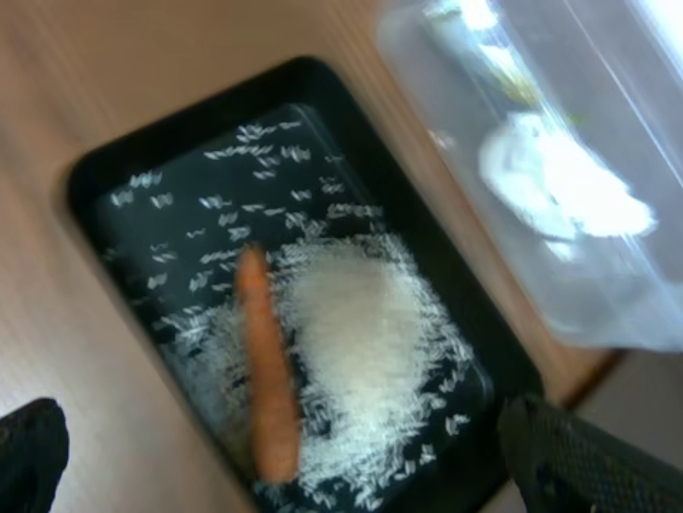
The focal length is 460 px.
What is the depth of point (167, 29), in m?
0.301
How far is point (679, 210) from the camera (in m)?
0.330
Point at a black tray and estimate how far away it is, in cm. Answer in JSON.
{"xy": [137, 215], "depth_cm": 26.9}
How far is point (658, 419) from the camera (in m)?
0.349
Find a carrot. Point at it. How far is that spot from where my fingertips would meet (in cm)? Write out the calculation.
Where the fingertips would meet: at (275, 420), depth ≈ 9.5 cm
Carrot: at (275, 411), depth ≈ 24.4 cm
Forward = object depth - fingertip depth = 24.4 - 9.5 = 14.9 cm
Right of the fingertips ≈ -0.2 cm
Down from the fingertips ≈ 4.7 cm
Distance = sqrt(forward^2 + right^2 + down^2) = sqrt(14.9^2 + (-0.2)^2 + 4.7^2) = 15.6 cm
